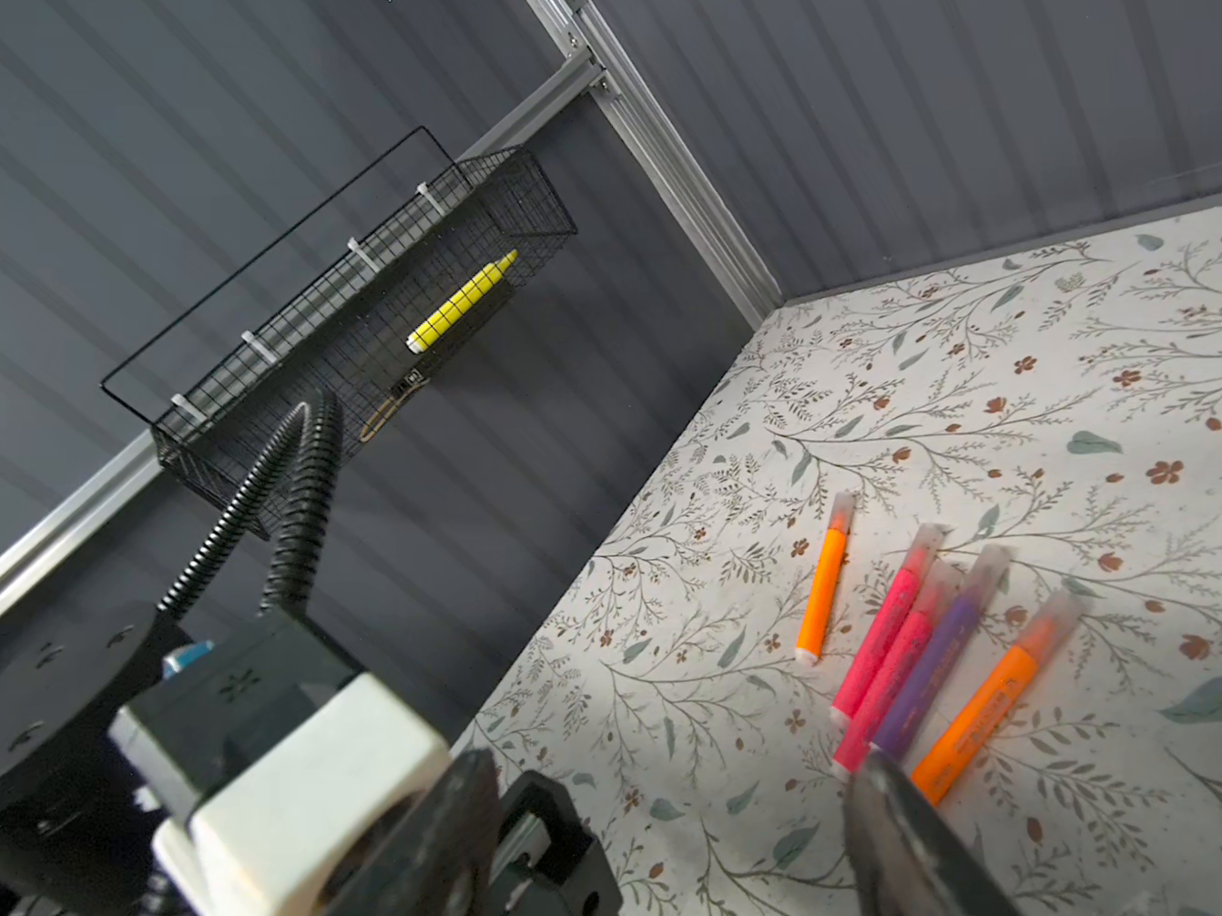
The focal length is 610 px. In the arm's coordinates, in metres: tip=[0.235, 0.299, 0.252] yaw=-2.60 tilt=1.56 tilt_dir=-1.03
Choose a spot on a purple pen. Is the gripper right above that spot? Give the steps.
Purple pen: pixel (994, 557)
Going straight down, the gripper lands: below the image
Offset right in the image ≈ 0.074 m
Offset up in the image ≈ 0.224 m
Image right, in the arm's axes = (cos(yaw), sin(yaw)) = (cos(-2.60), sin(-2.60)) = (-0.857, -0.516)
Image up, in the arm's axes = (-sin(yaw), cos(yaw)) = (0.516, -0.857)
Move = offset right * image right + offset up * image up = 0.074 * (-0.857, -0.516) + 0.224 * (0.516, -0.857) = (0.052, -0.230) m
Goal = tip + move = (0.235, 0.299) + (0.052, -0.230) = (0.287, 0.069) m
Distance to move = sqrt(0.052^2 + (-0.230)^2) = 0.236 m
Lined up (within 0.02 m)? 0.236 >= 0.02, so no
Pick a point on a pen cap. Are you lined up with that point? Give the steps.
Pen cap: pixel (1055, 618)
Going straight down, the gripper lands: below the image
Offset right in the image ≈ 0.081 m
Offset up in the image ≈ 0.175 m
Image right, in the arm's axes = (cos(yaw), sin(yaw)) = (cos(-2.60), sin(-2.60)) = (-0.857, -0.516)
Image up, in the arm's axes = (-sin(yaw), cos(yaw)) = (0.516, -0.857)
Move = offset right * image right + offset up * image up = 0.081 * (-0.857, -0.516) + 0.175 * (0.516, -0.857) = (0.021, -0.192) m
Goal = tip + move = (0.235, 0.299) + (0.021, -0.192) = (0.256, 0.107) m
Distance to move = sqrt(0.021^2 + (-0.192)^2) = 0.193 m
Lined up (within 0.02 m)? 0.193 >= 0.02, so no
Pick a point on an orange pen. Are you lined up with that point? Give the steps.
Orange pen: pixel (825, 584)
Going straight down, the gripper lands: below the image
Offset right in the image ≈ -0.026 m
Offset up in the image ≈ 0.275 m
Image right, in the arm's axes = (cos(yaw), sin(yaw)) = (cos(-2.60), sin(-2.60)) = (-0.857, -0.516)
Image up, in the arm's axes = (-sin(yaw), cos(yaw)) = (0.516, -0.857)
Move = offset right * image right + offset up * image up = -0.026 * (-0.857, -0.516) + 0.275 * (0.516, -0.857) = (0.164, -0.222) m
Goal = tip + move = (0.235, 0.299) + (0.164, -0.222) = (0.399, 0.077) m
Distance to move = sqrt(0.164^2 + (-0.222)^2) = 0.276 m
Lined up (within 0.02 m)? 0.276 >= 0.02, so no
